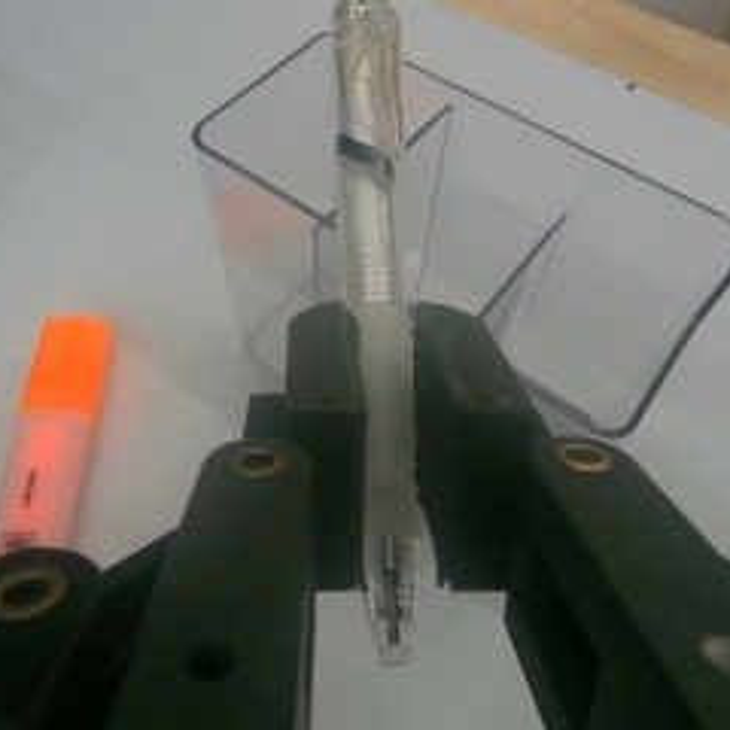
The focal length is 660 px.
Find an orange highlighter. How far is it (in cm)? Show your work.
Location: (31, 524)
Endpoints: (17, 433), (87, 451)
Size in the image = sqrt((87 - 17)**2 + (451 - 433)**2) = 72 px
True size ~ 2.4 cm
Depth = focal length * true size / size in the image = 660 * 2.4 / 72 = 22.0 cm
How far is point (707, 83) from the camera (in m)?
0.37
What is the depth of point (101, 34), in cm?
35.4
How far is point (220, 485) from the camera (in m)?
0.07
